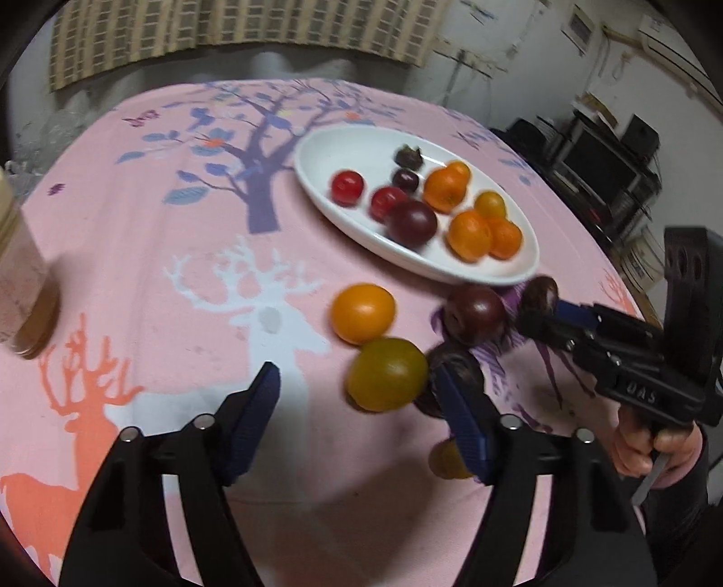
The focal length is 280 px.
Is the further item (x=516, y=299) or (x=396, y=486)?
(x=516, y=299)

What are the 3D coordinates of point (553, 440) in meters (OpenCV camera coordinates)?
(0.061, 0.044, 0.062)

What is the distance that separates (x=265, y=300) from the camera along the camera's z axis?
16.2 cm

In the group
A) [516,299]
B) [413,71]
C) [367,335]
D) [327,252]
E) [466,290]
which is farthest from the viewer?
[413,71]

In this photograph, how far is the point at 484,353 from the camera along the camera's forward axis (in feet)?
0.594

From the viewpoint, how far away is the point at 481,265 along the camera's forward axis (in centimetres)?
22.8

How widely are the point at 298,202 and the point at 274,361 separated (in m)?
0.136

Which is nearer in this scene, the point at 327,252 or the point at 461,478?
the point at 461,478

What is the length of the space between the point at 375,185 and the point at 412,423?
21.8 centimetres

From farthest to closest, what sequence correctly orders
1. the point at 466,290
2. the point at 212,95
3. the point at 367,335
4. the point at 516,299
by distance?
the point at 212,95, the point at 516,299, the point at 466,290, the point at 367,335

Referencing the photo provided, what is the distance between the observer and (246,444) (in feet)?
0.241

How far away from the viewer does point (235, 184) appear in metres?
0.221

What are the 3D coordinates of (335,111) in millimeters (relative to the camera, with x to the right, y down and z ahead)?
(-37, -297, 373)

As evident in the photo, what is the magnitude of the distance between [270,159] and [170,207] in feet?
0.386

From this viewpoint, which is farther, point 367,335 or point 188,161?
point 188,161

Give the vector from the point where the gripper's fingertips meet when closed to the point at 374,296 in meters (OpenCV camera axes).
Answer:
(0.009, -0.035, 0.019)

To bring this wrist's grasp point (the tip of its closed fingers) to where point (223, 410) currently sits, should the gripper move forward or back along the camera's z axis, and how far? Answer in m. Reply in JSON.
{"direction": "back", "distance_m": 0.053}

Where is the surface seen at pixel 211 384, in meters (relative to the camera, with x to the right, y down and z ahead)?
(-0.076, 0.045, 0.125)

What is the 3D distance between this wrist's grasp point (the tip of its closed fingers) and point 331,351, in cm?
2.9

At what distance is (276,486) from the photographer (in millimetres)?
104

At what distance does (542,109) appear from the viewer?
3.235 ft

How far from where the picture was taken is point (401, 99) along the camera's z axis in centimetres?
54.3

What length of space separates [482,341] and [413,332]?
0.152 feet

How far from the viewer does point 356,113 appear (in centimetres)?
38.9

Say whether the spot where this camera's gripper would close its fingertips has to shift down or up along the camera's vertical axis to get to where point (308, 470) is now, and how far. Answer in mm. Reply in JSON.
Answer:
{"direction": "down", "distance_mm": 48}

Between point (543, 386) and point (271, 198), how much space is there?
0.270 meters

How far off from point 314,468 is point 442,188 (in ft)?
0.798
